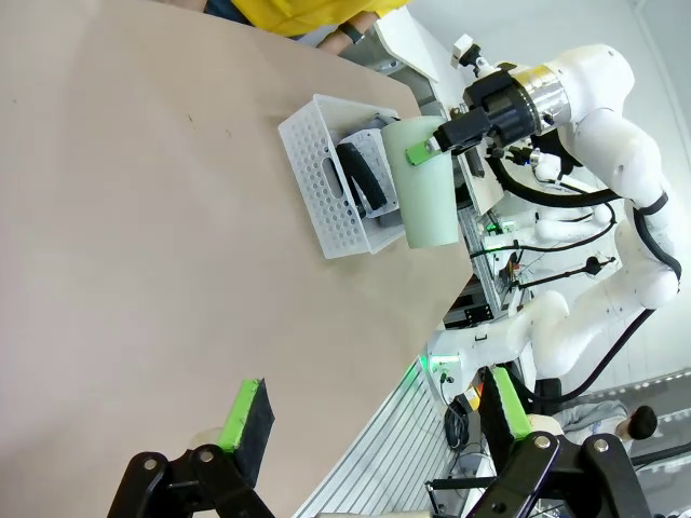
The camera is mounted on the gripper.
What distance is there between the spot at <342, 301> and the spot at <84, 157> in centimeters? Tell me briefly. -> Close to 36.9cm.
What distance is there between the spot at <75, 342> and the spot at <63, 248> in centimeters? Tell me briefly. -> Close to 7.1cm.
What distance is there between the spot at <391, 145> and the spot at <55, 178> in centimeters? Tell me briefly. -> Close to 37.1cm.
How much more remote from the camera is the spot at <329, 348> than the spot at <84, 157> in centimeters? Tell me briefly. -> 22.0cm farther.
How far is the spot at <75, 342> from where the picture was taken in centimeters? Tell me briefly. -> It's about 23.5cm away.
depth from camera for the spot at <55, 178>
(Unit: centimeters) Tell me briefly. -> Approximately 24.3cm.
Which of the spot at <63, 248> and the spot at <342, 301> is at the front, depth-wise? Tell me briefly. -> The spot at <63, 248>, I think.
